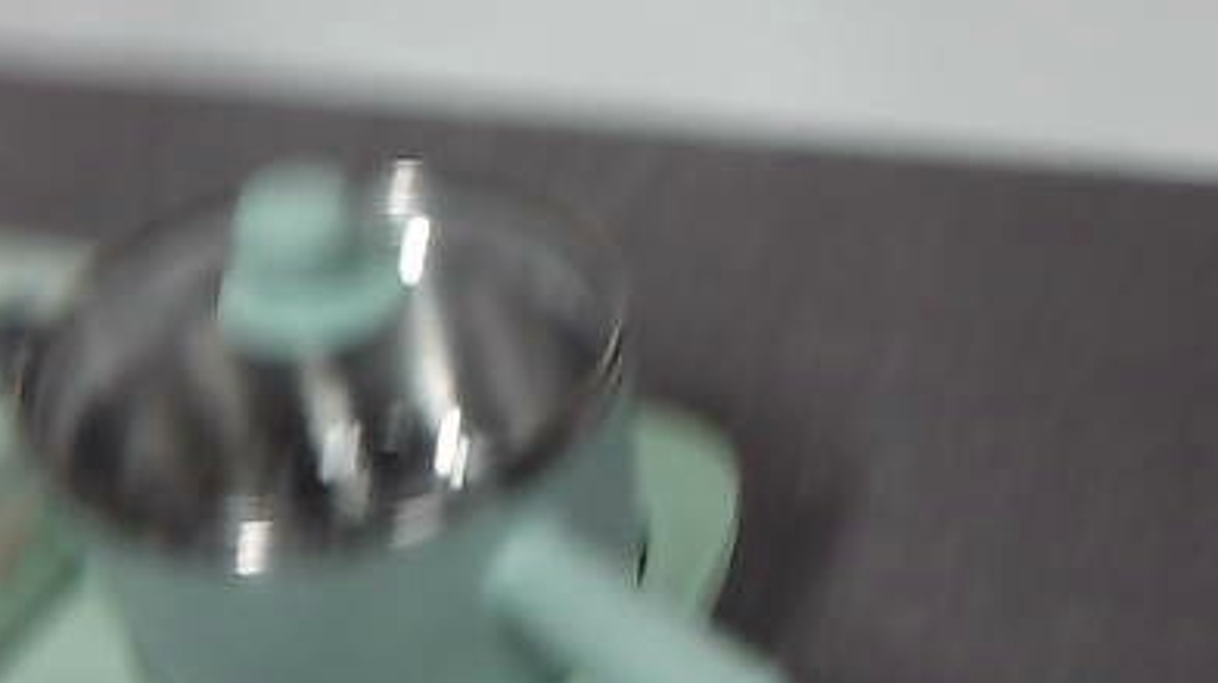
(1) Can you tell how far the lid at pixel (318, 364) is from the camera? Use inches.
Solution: I'd estimate 13.7 inches.
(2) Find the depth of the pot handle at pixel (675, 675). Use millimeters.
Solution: The camera is 316 millimeters from the pot handle at pixel (675, 675).
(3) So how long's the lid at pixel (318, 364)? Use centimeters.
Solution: 15.2 centimeters.
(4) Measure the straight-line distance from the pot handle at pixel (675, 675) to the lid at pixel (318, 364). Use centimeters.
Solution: About 12.0 centimeters apart.
